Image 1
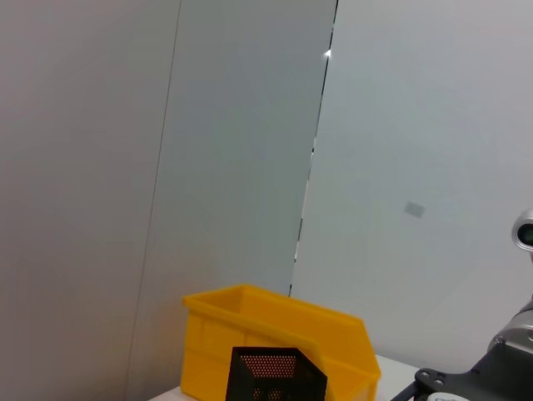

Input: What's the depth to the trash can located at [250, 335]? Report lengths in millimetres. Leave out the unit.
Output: 565
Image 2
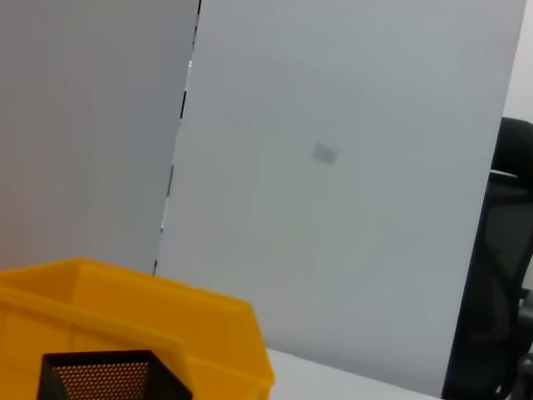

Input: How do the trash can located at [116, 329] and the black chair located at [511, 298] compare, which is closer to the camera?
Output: trash can
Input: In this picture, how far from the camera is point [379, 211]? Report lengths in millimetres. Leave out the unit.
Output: 804
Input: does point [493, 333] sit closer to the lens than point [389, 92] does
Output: nope
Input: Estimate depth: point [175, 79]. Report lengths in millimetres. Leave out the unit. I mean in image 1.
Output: 607
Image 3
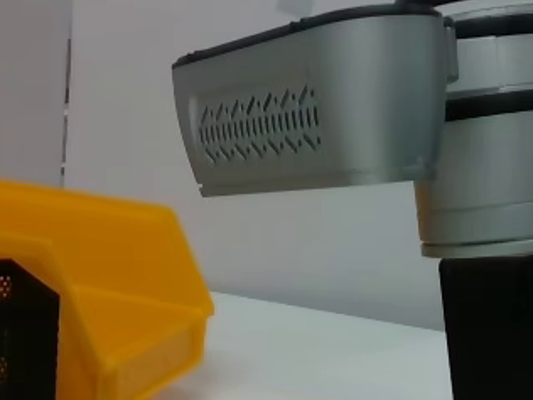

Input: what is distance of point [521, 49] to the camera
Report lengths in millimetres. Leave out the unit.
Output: 268
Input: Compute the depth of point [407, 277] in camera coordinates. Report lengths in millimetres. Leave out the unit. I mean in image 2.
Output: 804
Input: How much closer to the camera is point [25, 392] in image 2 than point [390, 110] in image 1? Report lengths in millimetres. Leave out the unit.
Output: 414
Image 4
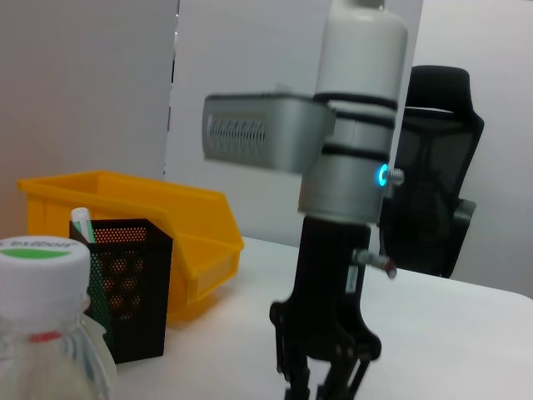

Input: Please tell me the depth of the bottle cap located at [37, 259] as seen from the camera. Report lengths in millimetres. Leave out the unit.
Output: 154
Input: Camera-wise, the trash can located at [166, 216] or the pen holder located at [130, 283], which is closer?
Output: pen holder
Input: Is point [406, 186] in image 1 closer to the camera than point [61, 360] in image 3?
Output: nope
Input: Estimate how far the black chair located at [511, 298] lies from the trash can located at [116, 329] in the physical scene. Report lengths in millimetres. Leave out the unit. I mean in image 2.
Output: 1882
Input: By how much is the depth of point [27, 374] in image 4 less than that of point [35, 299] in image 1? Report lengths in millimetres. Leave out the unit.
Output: 340
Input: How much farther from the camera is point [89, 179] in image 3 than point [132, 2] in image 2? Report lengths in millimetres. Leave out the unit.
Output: 264
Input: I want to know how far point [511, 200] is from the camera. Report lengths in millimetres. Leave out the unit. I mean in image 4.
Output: 2452
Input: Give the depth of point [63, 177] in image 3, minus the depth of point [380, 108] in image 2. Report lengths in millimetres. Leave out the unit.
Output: 158
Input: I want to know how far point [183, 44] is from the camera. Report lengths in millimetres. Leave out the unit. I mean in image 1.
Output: 608
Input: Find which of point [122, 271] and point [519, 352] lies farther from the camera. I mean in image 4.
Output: point [519, 352]
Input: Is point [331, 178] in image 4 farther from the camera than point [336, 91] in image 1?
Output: nope
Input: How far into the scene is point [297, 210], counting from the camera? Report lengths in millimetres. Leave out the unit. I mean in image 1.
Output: 935
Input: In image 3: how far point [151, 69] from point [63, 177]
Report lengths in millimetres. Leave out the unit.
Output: 130
